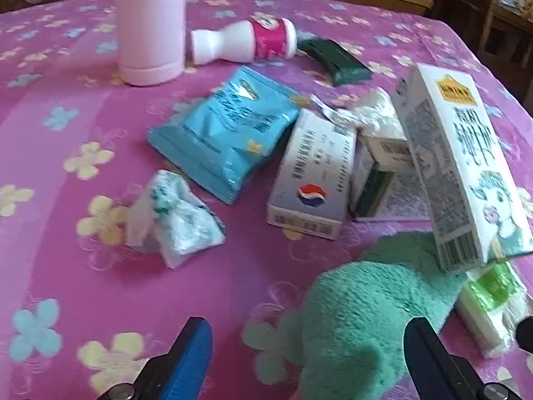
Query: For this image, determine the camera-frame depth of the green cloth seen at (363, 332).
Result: That's 12.7cm.
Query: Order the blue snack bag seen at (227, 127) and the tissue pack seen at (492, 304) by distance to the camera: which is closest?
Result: It looks like the tissue pack is nearer.
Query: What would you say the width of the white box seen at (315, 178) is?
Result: Roughly 4.8cm.
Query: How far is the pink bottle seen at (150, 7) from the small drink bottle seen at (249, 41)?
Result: They're about 11.5cm apart.
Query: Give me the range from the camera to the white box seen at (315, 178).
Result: That's 22.3cm.
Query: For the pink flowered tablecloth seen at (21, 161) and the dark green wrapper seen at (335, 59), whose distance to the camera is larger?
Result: Probably the dark green wrapper.
